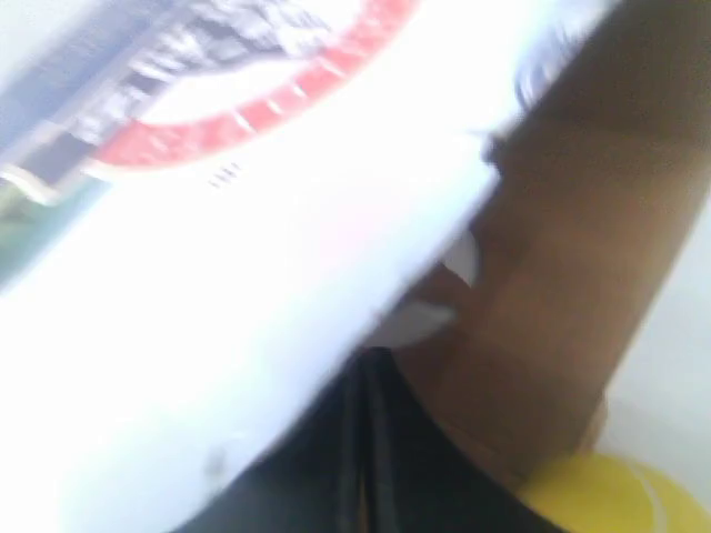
The point at <522, 260> vs the point at <628, 353>: is the first one nearer the camera?
Answer:
Nope
depth of the point at <474, 320>
Answer in cm. Answer in a sentence.
Answer:
Along the camera's viewing axis, the point at <474, 320> is 23.9 centimetres out.
So which is further, the point at <648, 251> or the point at <277, 474>? Answer in a sentence.
Answer:
Between the point at <648, 251> and the point at <277, 474>, the more distant from the lens is the point at <648, 251>.
How long would a straight line from the point at <628, 353> to the point at <648, 251> be? Answer in cm. Answer in a sentence.
Answer:
Measured point to point, the point at <628, 353> and the point at <648, 251> are 4.8 centimetres apart.
The point at <550, 213> is how far from the camera? Answer in cm. Answer in a sentence.
Answer:
Measured from the camera, the point at <550, 213> is 26.1 centimetres away.
